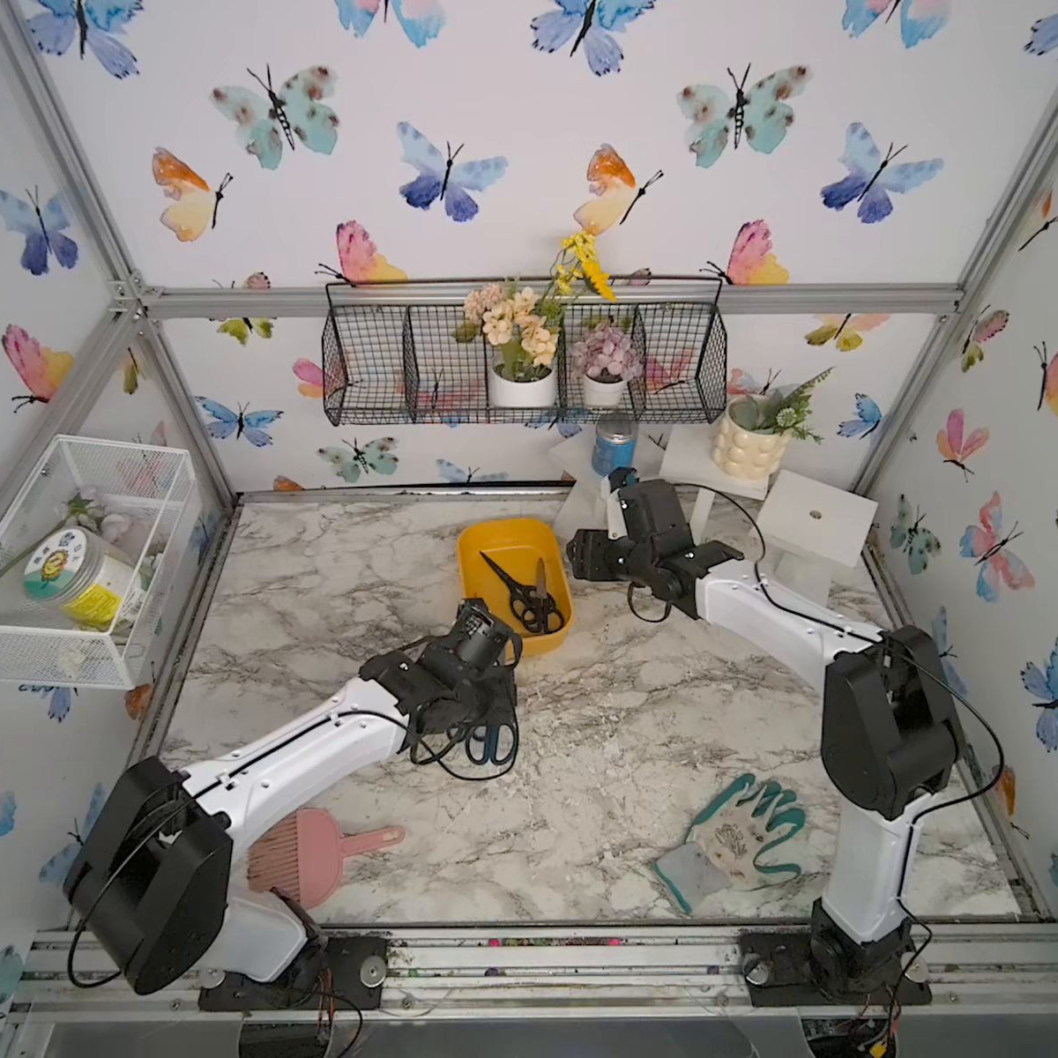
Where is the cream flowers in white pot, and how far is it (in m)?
(520, 331), 0.823 m
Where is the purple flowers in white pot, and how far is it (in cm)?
(605, 358), 90.0 cm
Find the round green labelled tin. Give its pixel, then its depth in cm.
(71, 569), 64.5 cm
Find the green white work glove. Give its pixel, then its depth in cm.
(723, 847), 82.8 cm
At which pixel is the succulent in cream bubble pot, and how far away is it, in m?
(754, 433), 0.878 m
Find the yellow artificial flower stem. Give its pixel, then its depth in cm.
(580, 260), 83.3 cm
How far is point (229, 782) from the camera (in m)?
0.459
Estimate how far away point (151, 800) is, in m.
0.435
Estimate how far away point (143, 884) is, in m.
0.443
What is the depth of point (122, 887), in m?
0.444
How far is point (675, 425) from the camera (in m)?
0.990
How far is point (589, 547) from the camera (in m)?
0.847
